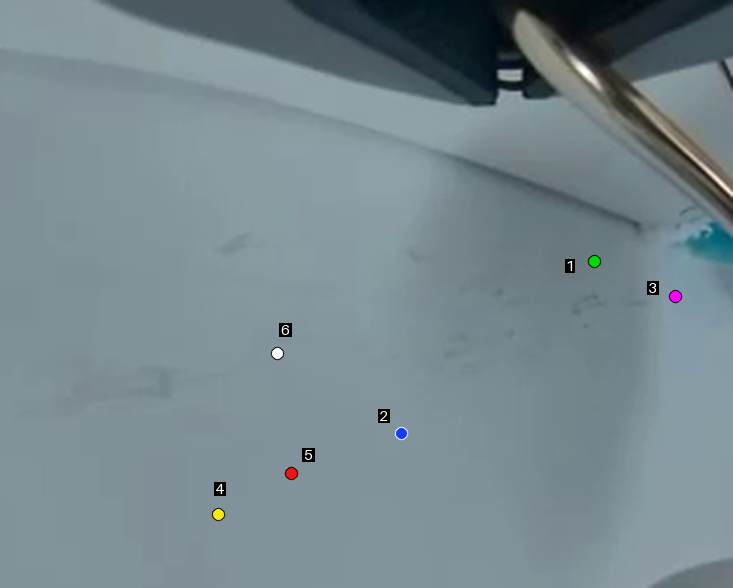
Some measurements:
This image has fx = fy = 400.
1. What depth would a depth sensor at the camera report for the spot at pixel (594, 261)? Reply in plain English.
Approximately 0.41 m.
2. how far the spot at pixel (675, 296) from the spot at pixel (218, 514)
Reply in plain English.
Roughly 0.60 m in a straight line.
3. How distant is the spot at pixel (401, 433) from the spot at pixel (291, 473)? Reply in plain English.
roughly 0.08 m
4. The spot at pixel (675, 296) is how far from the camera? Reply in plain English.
0.48 m, roughly.
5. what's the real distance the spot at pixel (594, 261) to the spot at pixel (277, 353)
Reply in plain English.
I'd say 0.35 m.
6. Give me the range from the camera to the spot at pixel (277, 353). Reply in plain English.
That's 0.26 m.
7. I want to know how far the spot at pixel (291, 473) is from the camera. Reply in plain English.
0.24 m, roughly.
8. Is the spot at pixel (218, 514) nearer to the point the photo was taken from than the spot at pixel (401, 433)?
Yes.
